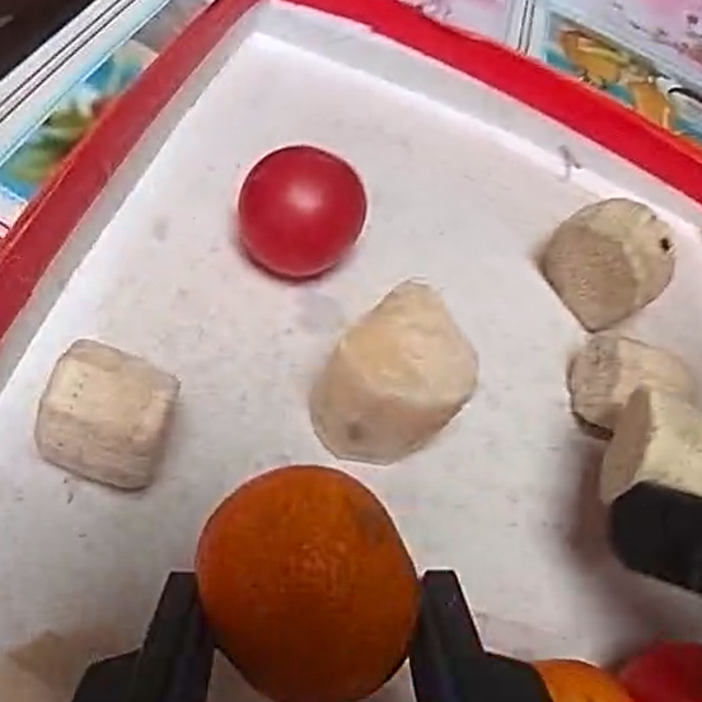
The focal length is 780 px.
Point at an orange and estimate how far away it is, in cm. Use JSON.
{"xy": [304, 583], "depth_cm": 10.1}
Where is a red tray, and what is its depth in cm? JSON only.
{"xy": [115, 127], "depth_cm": 17.7}
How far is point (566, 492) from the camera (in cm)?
18.0
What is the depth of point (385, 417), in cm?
15.3
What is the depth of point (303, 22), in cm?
24.9
